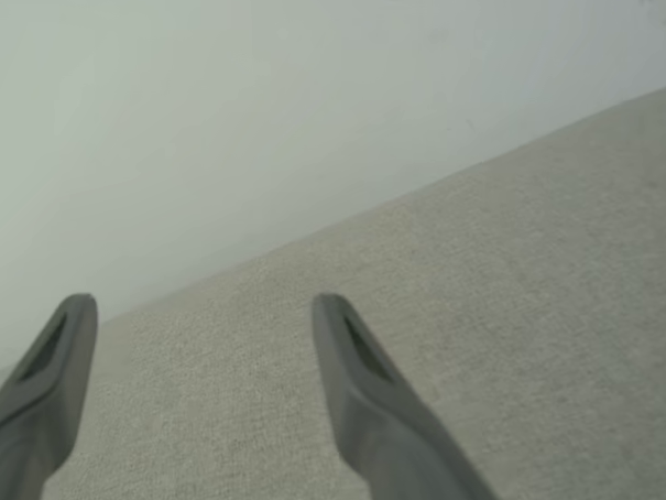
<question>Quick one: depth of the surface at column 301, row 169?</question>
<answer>approx. 0.642 meters</answer>
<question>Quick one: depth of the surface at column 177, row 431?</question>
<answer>approx. 0.307 meters</answer>
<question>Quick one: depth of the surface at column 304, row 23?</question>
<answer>approx. 0.572 meters</answer>
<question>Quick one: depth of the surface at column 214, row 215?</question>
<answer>approx. 0.652 meters</answer>
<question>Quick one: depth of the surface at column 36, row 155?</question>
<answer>approx. 0.589 meters</answer>
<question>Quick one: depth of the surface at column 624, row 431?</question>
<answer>approx. 0.236 meters</answer>
